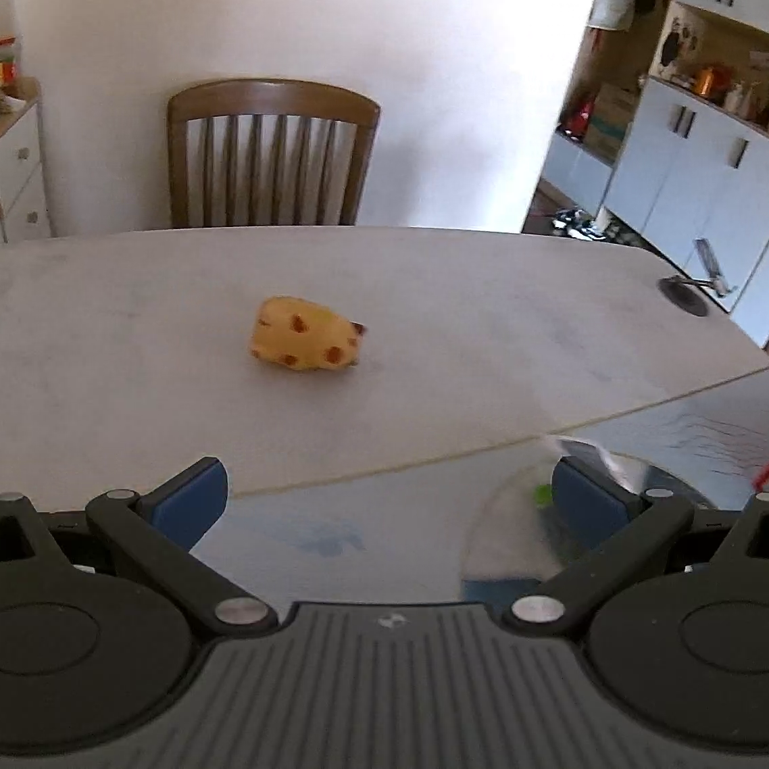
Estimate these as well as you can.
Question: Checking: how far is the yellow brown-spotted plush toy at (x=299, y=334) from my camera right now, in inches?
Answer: 13 inches

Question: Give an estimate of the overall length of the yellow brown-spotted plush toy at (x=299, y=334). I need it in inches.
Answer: 3 inches

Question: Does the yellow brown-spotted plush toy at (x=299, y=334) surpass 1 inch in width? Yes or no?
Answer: yes

